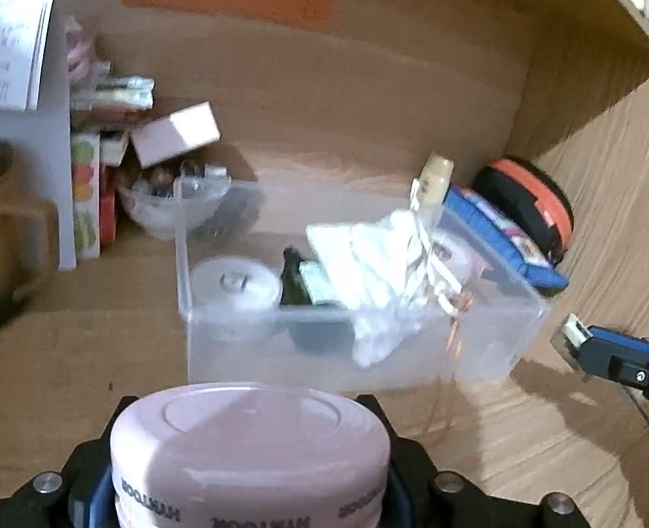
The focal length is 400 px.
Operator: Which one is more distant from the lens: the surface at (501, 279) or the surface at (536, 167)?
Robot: the surface at (536, 167)
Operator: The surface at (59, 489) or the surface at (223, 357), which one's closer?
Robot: the surface at (59, 489)
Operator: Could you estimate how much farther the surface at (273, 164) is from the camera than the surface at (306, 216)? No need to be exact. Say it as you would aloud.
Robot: ten centimetres
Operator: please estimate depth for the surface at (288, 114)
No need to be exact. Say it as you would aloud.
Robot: forty-one centimetres
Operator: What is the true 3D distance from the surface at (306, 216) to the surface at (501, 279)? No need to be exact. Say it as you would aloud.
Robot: seventeen centimetres
